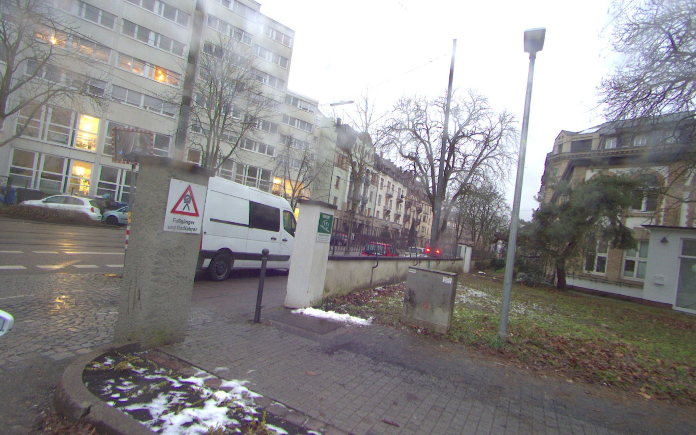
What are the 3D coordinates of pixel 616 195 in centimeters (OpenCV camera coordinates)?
(1081, -124, 1447)

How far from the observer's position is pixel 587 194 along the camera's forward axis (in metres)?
15.3

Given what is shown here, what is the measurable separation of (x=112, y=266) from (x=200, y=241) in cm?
664

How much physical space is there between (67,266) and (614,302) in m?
19.9

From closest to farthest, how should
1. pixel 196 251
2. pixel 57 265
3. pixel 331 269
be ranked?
pixel 196 251, pixel 331 269, pixel 57 265

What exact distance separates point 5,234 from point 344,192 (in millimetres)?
53326

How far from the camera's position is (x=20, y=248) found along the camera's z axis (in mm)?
9390

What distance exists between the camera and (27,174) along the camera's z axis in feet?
103

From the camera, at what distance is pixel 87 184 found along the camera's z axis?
29950 mm

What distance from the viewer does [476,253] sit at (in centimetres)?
2594

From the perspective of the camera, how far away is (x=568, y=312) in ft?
34.1

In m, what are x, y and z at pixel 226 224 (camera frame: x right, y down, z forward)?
(-2.97, -0.07, 8.64)

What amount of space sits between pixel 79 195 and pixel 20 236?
16.6 meters

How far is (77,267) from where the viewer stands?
830 centimetres

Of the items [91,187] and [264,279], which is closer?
[264,279]

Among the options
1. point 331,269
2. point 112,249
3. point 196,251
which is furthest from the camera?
point 112,249

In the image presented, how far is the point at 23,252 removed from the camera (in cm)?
892

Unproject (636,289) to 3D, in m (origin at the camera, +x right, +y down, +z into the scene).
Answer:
(14.41, 2.99, 18.01)

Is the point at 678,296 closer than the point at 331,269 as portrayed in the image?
No

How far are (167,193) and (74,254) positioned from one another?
8.42 metres

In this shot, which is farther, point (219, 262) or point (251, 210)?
point (251, 210)

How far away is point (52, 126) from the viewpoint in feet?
105

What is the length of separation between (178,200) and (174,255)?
1.82 feet
